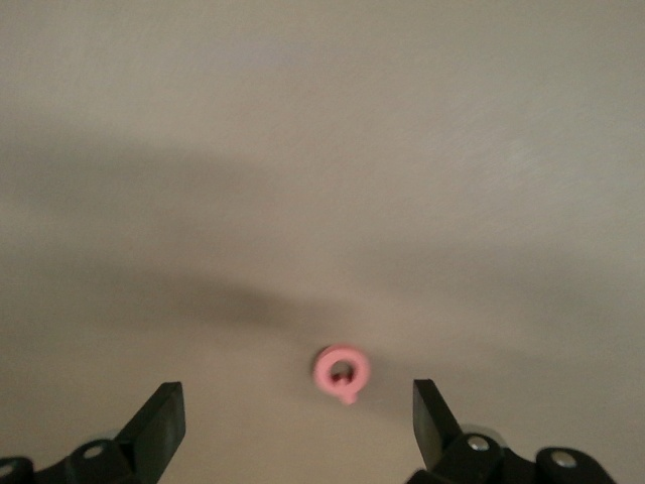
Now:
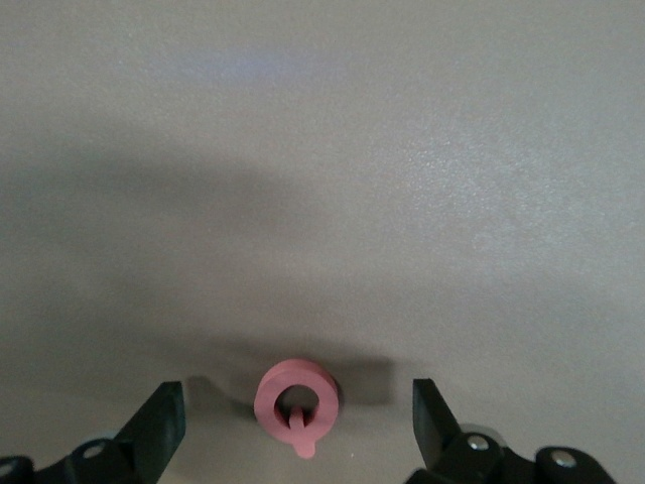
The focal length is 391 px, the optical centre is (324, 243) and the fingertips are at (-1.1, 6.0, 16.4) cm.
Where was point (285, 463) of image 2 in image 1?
[330, 406]
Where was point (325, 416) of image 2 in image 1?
[361, 376]
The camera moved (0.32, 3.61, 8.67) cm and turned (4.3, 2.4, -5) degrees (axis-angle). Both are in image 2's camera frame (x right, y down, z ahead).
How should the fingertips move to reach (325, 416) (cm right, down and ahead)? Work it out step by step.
In image 1: (361, 376)
Lens distortion: small
With the camera's turn undone = (361, 376) rotated by (-4.3, -2.4, 5) degrees = (332, 411)
Parallax in x = 332 − 325 = 7 px, too small to triangulate
Estimated depth ≈ 15.2 cm
Right of the camera = (x − centre x) × depth ÷ focal length = (325 − 324) × 15.2 ÷ 391 = 0.0 cm
Down from the camera = (y − centre y) × depth ÷ focal length = (416 − 243) × 15.2 ÷ 391 = 6.7 cm
Offset = (right, down, depth) − fingertips = (0.0, 6.7, 15.2) − (-1.1, 6.0, 16.4) = (1.1, 0.7, -1.2) cm
Between the fingers? yes
